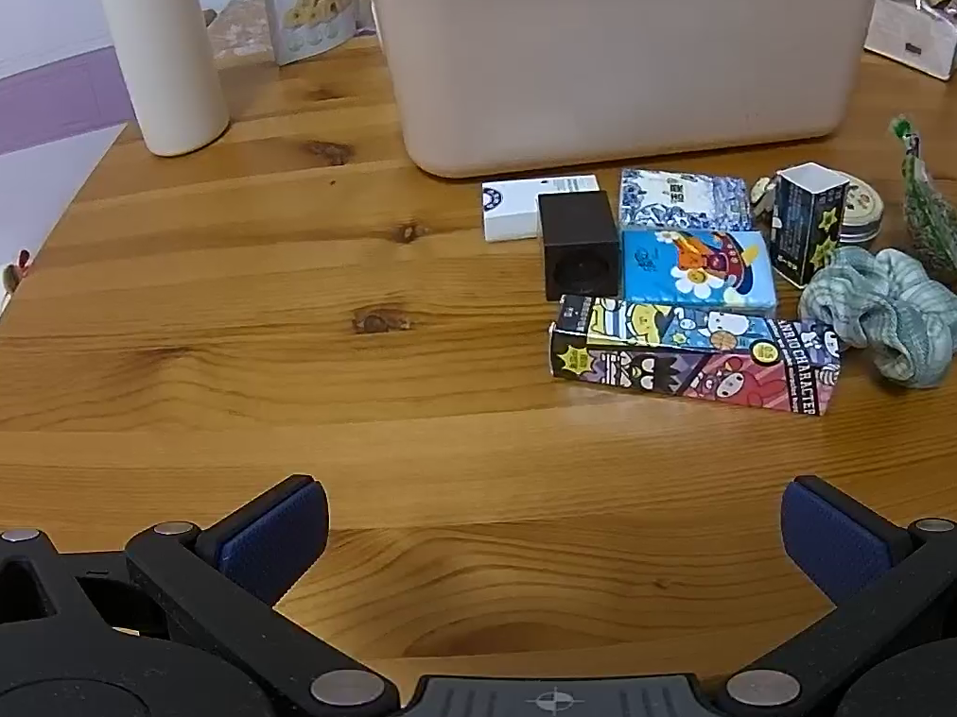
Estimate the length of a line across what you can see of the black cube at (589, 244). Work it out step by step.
Real size ≈ 3.2 cm
Edge pixels: (543, 248), (619, 242)
Apparent size = √((619 − 543)² + (248 − 242)²) = 76 px
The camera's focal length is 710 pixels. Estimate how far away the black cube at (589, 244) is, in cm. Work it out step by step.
Distance from the camera = focal length × real size / apparent size = 710 × 3.2 / 76 = 29.9 cm
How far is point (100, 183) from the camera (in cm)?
41.7
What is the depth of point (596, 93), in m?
0.35
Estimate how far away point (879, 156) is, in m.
0.41
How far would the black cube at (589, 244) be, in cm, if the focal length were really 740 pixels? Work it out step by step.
Distance from the camera = focal length × real size / apparent size = 740 × 3.2 / 76 = 31.2 cm
